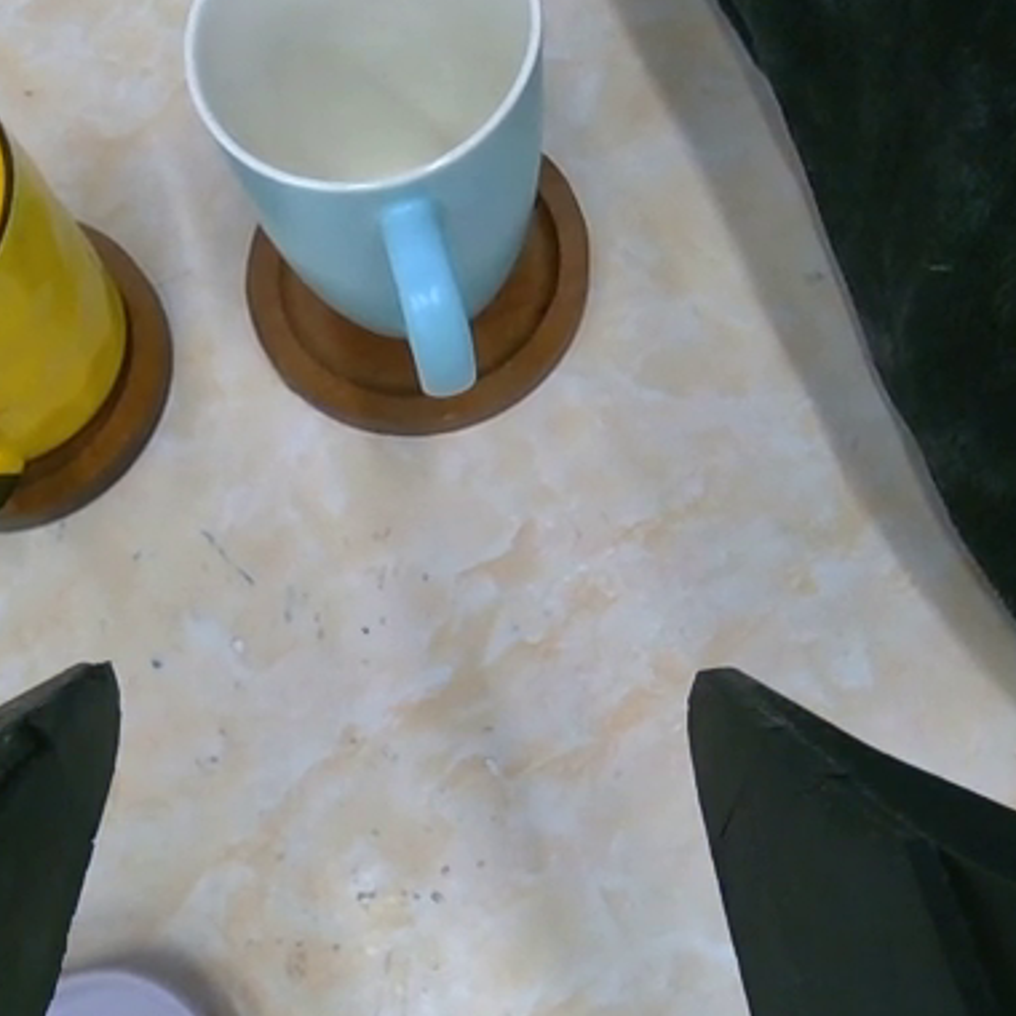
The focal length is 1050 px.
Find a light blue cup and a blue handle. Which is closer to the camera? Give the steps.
Light blue cup: pixel (362, 30), depth ≈ 27.6 cm
Blue handle: pixel (439, 332), depth ≈ 22.6 cm
Depths: 22.6 < 27.6
Closer: blue handle
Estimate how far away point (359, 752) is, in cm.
30.6
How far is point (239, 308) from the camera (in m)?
0.346
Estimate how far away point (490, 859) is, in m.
0.294
